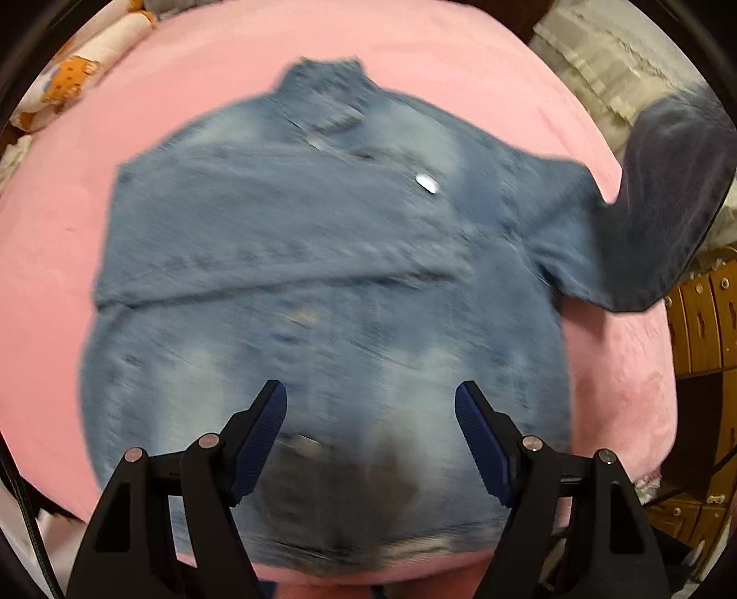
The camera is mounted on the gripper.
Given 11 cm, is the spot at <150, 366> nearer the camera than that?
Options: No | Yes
No
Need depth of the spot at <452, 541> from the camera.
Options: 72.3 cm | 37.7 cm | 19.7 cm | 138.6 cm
19.7 cm
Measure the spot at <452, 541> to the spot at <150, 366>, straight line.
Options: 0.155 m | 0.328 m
0.328 m
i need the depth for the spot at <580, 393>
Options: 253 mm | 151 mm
253 mm
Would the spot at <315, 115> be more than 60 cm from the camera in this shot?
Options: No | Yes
No
